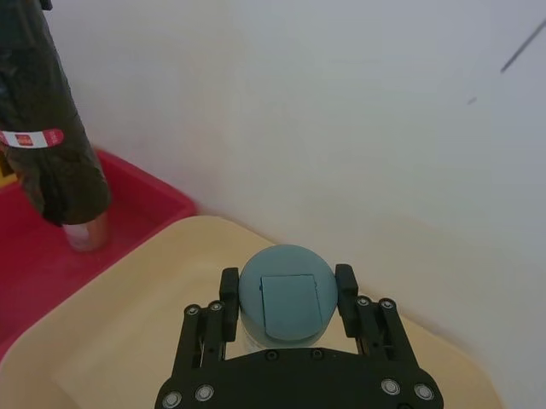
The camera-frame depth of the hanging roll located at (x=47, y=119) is 181 millimetres.
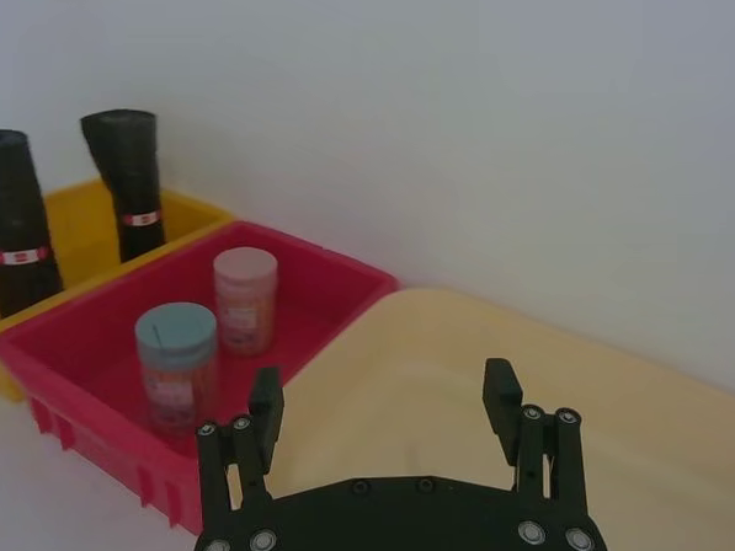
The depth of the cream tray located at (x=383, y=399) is 378 millimetres.
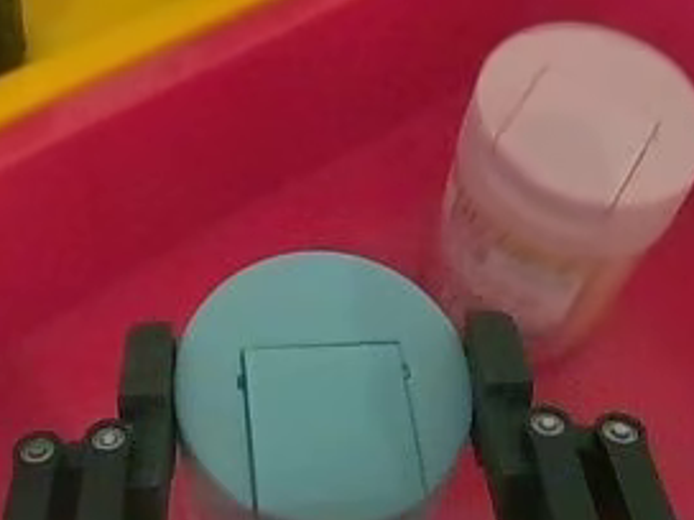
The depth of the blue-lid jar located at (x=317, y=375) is 159 millimetres.
